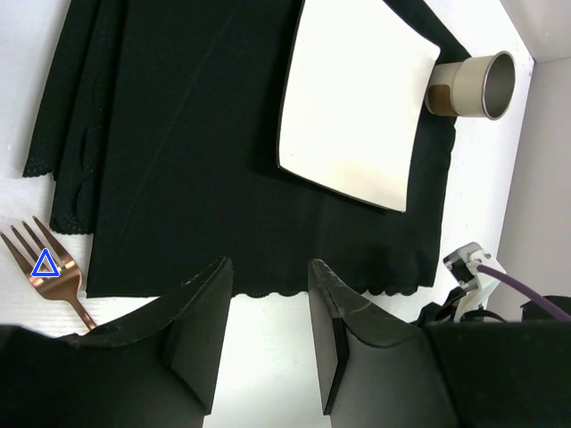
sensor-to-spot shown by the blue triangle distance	218 mm.
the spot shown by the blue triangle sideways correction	Left: 147 mm.
